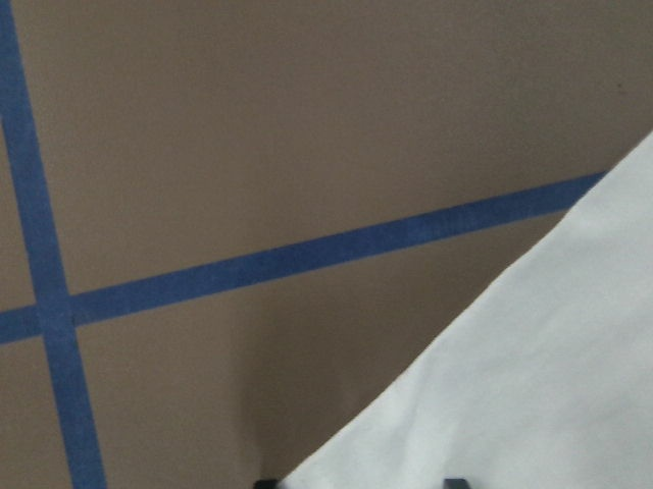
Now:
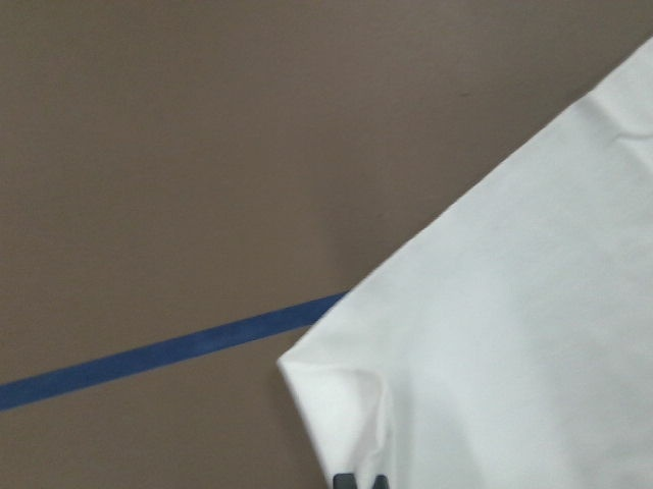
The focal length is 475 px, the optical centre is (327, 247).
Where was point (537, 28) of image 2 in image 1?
out of view
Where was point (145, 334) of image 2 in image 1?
[338, 220]
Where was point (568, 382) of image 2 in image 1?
out of view
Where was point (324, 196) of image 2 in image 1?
[550, 60]
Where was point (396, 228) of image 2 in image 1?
[637, 103]
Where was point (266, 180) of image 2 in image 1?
[480, 39]
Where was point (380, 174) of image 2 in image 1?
[615, 36]
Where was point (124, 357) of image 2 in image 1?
[314, 247]
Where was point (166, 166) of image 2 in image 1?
[360, 18]
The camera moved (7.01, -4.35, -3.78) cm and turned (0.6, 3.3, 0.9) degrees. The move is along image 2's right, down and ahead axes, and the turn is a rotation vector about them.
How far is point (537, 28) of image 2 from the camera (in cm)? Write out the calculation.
In image 1: out of view, so can't triangulate
Estimated depth ≈ 23.4 cm
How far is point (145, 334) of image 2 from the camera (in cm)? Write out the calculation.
In image 1: (338, 220)
Lens distortion: small
Corrected for the turn = (338, 220) rotated by (-0.6, -3.3, -0.9) degrees = (310, 225)
Shift in x = 310 - 145 = 165 px
Pixels from centre = 310 - 327 = -17 px
Depth = (focal length × move right - pixels from centre × move ahead) / shift = (475 × 7.01 - (-17) × (-3.78)) / 165 = (3329.75 - 64.26) / 165 = 3265.49 / 165 = 19.8 cm
